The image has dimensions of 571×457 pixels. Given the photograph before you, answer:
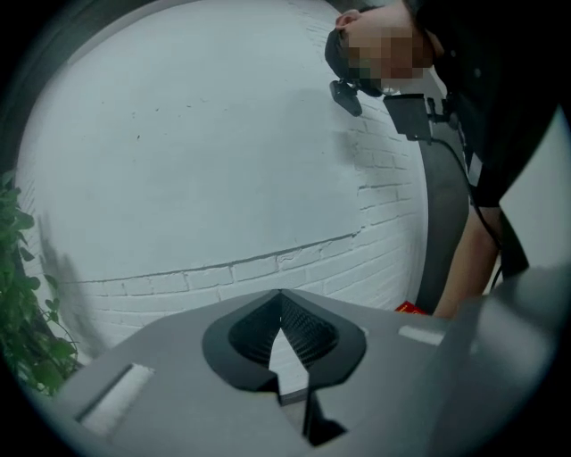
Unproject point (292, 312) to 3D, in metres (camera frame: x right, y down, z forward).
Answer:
(0.005, 0.061, 0.086)

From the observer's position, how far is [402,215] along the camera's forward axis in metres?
0.44

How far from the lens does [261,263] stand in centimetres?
32.7

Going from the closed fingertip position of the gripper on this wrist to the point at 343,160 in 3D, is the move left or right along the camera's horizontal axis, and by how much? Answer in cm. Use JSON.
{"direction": "right", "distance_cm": 15.8}

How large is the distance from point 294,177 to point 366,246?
0.32 m

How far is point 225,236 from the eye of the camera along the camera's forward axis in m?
0.29

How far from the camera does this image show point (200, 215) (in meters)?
0.27

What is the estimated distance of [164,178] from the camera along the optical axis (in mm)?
240

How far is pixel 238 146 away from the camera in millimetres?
271

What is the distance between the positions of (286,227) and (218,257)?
0.590 ft

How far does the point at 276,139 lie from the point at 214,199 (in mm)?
201

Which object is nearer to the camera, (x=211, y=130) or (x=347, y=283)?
(x=211, y=130)

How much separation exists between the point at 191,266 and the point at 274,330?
291mm

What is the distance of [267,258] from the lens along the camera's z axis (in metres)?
0.33

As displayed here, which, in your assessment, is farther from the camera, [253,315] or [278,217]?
[278,217]

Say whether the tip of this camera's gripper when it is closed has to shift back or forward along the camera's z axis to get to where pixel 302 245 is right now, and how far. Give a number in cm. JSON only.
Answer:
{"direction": "forward", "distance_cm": 23.2}

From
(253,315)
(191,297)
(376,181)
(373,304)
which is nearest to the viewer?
(253,315)

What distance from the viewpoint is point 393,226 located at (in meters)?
0.43

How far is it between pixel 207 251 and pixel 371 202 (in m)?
0.49

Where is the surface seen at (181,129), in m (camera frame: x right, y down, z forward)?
(-0.247, -0.233, 0.231)

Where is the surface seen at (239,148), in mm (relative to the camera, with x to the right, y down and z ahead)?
(-104, -180, 273)

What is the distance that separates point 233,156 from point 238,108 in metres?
0.13

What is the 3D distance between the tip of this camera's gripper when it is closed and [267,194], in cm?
23.7

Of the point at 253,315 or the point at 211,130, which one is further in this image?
the point at 211,130

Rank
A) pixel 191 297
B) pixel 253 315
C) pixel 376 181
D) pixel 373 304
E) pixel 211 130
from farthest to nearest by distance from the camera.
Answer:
1. pixel 373 304
2. pixel 376 181
3. pixel 191 297
4. pixel 211 130
5. pixel 253 315

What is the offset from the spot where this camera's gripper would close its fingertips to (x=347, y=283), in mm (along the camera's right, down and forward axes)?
(198, 134, 297)

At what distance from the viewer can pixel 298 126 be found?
0.976ft
